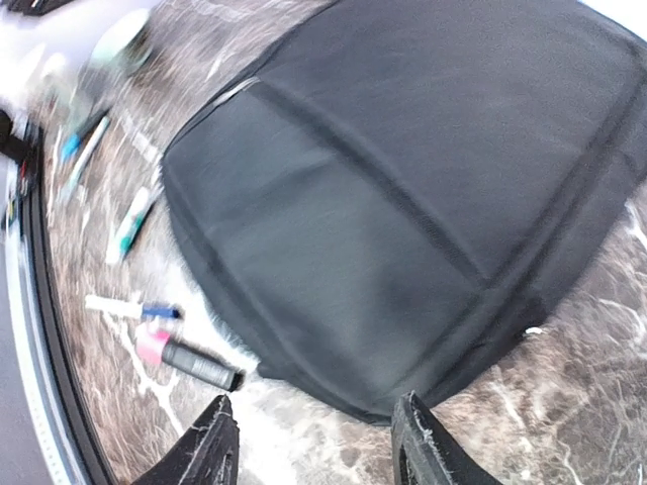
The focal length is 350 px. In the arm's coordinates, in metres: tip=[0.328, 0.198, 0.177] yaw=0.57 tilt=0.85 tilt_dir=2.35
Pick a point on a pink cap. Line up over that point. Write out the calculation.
Pink cap: pixel (152, 344)
Going straight down, the gripper lands at: (353, 397)
Gap right in the image ≈ -0.200 m
Gap up in the image ≈ 0.032 m
Image right, in the arm's axes = (cos(yaw), sin(yaw)) = (cos(0.57), sin(0.57)) = (0.842, 0.540)
Image up, in the arm's axes = (-sin(yaw), cos(yaw)) = (-0.540, 0.842)
Move = gap right × image right + gap up × image up = -0.200 × (0.842, 0.540) + 0.032 × (-0.540, 0.842) = (-0.186, -0.081) m
Target = tip + move = (0.328, 0.198) + (-0.186, -0.081) = (0.142, 0.117) m
Length of the move = √((-0.186)² + (-0.081)²) = 0.203 m
Lined up before the move (within 0.02 m)? 0.203 ≥ 0.02, so no
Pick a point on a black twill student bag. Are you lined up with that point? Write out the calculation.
Black twill student bag: pixel (396, 191)
Going straight down, the gripper lands at: (353, 397)
Gap right in the image ≈ 0.030 m
Gap up in the image ≈ 0.106 m
Image right, in the arm's axes = (cos(yaw), sin(yaw)) = (cos(0.57), sin(0.57)) = (0.842, 0.540)
Image up, in the arm's axes = (-sin(yaw), cos(yaw)) = (-0.540, 0.842)
Move = gap right × image right + gap up × image up = 0.030 × (0.842, 0.540) + 0.106 × (-0.540, 0.842) = (-0.032, 0.105) m
Target = tip + move = (0.328, 0.198) + (-0.032, 0.105) = (0.296, 0.303) m
Length of the move = √((-0.032)² + 0.105²) = 0.110 m
Lined up (within 0.02 m)? 0.110 ≥ 0.02, so no
